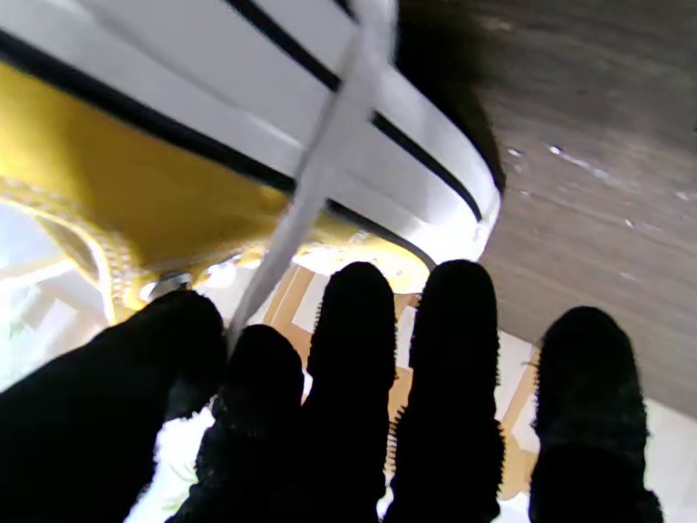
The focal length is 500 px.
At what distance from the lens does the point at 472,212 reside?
136 mm

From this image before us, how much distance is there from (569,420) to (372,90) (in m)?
0.074

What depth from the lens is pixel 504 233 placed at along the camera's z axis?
0.200 m

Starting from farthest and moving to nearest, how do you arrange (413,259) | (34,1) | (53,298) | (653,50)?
(53,298)
(413,259)
(653,50)
(34,1)

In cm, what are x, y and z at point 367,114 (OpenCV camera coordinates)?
(0.3, -2.9, 10.2)

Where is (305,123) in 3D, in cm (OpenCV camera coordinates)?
(-0.8, -2.6, 9.4)

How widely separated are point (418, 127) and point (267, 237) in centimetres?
4.1

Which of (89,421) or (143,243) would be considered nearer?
(89,421)

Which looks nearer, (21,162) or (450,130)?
(21,162)

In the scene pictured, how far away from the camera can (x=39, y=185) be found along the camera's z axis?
0.249ft

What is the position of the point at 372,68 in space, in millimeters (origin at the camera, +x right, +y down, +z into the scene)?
(4, -37, 99)

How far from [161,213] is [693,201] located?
0.383 ft

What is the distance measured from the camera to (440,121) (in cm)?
11.5

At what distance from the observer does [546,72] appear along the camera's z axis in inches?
4.08

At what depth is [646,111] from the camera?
101 millimetres

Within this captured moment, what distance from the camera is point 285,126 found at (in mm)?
92

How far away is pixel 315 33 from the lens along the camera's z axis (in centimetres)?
8.8

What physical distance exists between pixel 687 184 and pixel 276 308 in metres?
0.352

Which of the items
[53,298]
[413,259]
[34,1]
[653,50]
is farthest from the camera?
[53,298]

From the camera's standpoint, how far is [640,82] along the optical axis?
0.094m

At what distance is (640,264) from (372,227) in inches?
3.96

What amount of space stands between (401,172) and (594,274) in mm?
119

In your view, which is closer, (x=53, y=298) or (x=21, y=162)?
(x=21, y=162)
